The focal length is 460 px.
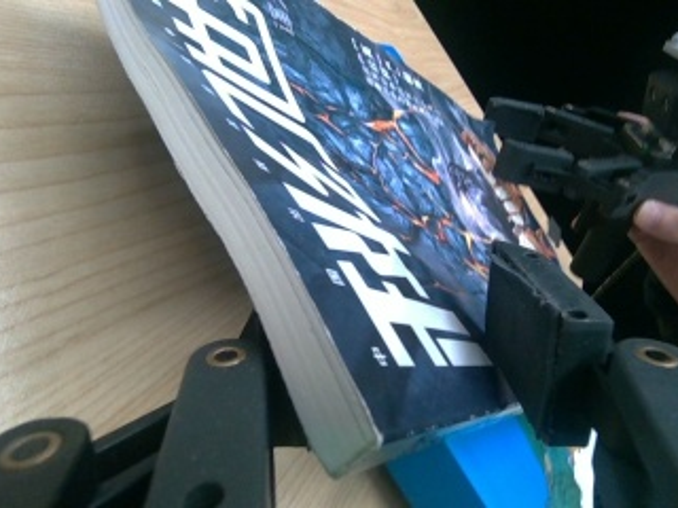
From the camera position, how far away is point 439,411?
9.4 cm

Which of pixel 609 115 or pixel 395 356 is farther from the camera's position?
pixel 609 115

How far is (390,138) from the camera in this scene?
0.19 meters

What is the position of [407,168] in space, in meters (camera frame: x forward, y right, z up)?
(0.189, 0.029, 0.035)

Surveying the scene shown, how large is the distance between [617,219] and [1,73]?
1.107ft

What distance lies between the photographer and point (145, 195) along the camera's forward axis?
0.16m

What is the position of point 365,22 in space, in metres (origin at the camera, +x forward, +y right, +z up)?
(0.381, 0.023, 0.193)

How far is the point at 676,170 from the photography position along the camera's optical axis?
255 mm

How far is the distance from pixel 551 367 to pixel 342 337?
35 mm

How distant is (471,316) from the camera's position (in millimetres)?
141

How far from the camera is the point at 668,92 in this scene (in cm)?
26.6

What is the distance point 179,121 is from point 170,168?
8.6 cm

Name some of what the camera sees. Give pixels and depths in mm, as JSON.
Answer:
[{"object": "dark-covered magazine", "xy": [337, 202], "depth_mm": 127}]

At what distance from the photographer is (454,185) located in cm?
21.8

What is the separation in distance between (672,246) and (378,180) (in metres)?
0.25

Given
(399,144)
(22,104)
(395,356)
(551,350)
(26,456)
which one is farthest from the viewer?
(399,144)

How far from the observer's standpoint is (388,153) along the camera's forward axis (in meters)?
0.18

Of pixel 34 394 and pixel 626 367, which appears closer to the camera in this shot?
pixel 626 367
